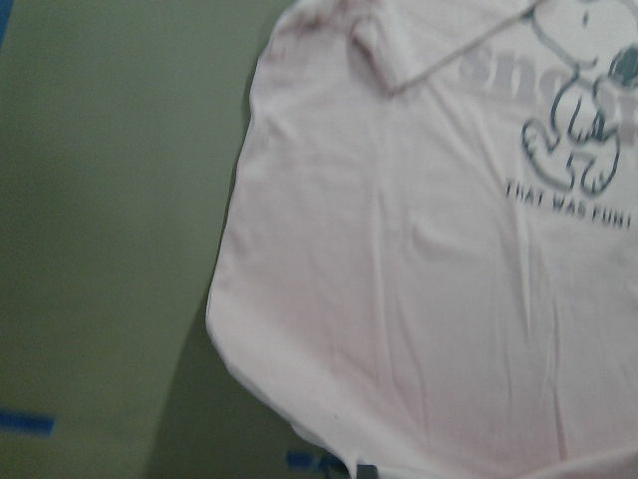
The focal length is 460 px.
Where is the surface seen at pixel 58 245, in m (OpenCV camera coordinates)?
(-0.168, 0.002, 0.299)

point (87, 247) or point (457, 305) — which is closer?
point (87, 247)

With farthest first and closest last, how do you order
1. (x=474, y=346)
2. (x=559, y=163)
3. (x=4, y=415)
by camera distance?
(x=559, y=163), (x=474, y=346), (x=4, y=415)

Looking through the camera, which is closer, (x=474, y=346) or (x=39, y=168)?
(x=39, y=168)

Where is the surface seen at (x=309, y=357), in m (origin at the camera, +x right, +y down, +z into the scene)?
(-0.007, 0.078, 0.313)

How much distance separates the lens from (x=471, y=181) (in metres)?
0.351

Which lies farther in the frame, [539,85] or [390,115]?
[539,85]

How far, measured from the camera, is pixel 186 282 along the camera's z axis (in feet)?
1.016

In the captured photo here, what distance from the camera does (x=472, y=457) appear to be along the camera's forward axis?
0.329m

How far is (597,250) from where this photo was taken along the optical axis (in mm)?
363

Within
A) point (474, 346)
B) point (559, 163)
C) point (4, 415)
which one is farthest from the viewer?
point (559, 163)

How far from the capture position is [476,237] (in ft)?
1.139

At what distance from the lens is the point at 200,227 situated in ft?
1.034

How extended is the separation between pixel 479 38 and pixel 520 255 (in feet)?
0.566

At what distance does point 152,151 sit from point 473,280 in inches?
9.69

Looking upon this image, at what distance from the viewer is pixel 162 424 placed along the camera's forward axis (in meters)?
0.299

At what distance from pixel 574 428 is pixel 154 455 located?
301mm

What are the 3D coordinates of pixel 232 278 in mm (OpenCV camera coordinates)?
(-59, 25, 314)

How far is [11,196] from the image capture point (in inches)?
11.69

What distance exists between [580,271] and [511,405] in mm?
116

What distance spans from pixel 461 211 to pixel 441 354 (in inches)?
4.20

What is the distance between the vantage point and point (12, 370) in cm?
28.7

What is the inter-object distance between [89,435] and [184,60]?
10.08 inches
